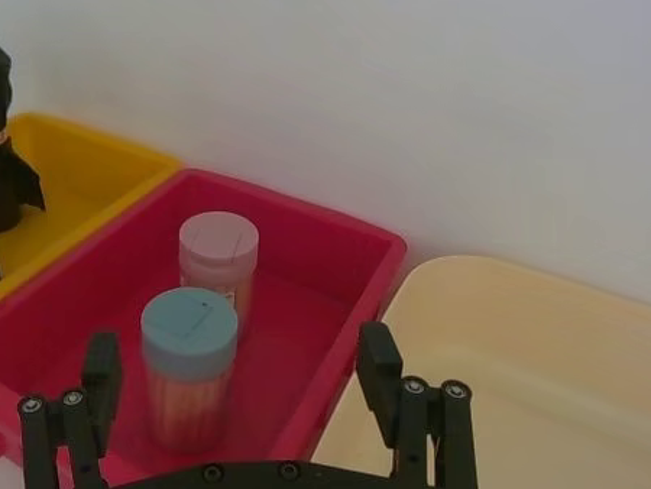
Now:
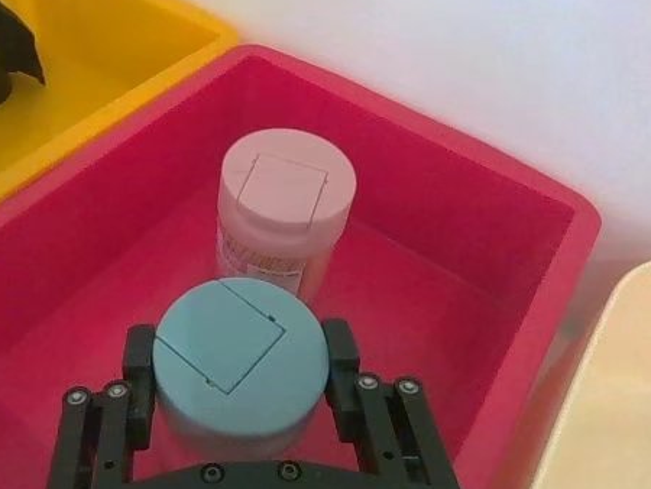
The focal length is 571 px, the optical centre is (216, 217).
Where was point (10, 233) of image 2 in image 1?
[55, 285]
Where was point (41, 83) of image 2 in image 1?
[42, 210]
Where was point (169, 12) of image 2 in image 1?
[133, 153]
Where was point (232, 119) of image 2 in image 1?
[181, 217]
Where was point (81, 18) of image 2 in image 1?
[70, 163]
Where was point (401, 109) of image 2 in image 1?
[286, 197]
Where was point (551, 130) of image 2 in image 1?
[371, 199]
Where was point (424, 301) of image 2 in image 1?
[320, 318]
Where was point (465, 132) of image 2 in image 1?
[326, 207]
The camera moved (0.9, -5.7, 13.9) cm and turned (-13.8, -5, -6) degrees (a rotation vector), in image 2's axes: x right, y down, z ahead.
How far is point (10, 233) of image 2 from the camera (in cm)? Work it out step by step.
In image 1: (55, 285)
Lens distortion: small
Corrected for the turn = (55, 285) rotated by (13.8, 5, 6) degrees = (108, 133)
Shift in y = 133 - 233 = -100 px
Pixels from centre = 133 - 217 = -84 px
Depth = (focal length * move down - pixels from centre * move ahead) / shift = (571 * (-5.7) - (-84) * 13.9) / (-100) = (-3254.7 - (-1167.6)) / (-100) = -2087.1 / (-100) = 20.9 cm
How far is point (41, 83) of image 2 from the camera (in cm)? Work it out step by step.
In image 1: (42, 210)
Lens distortion: small
Corrected for the turn = (42, 210) rotated by (13.8, 5, 6) degrees = (99, 55)
Shift in x = 99 - 41 = 58 px
Pixels from centre = 99 - 216 = -117 px
Depth = (focal length * move right - pixels from centre * move ahead) / shift = (571 * 0.9 - (-117) * 13.9) / 58 = (513.9 - (-1626.3)) / 58 = 2140.2 / 58 = 36.9 cm
